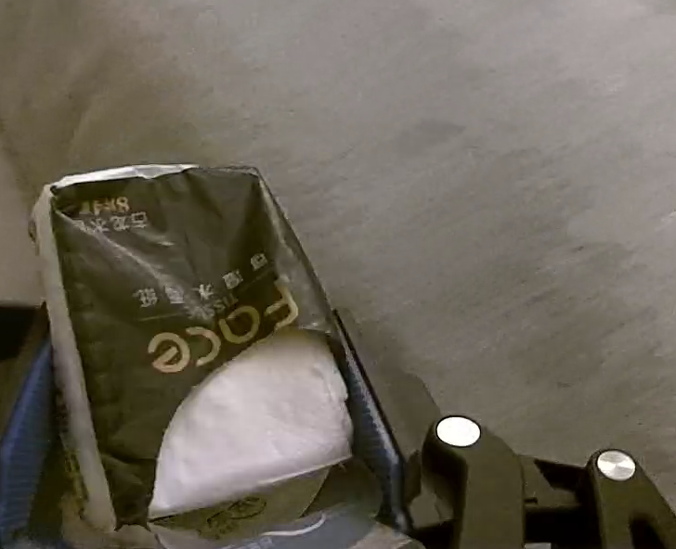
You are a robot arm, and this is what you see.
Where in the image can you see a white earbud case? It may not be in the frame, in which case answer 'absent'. absent
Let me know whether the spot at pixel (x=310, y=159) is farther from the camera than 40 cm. no
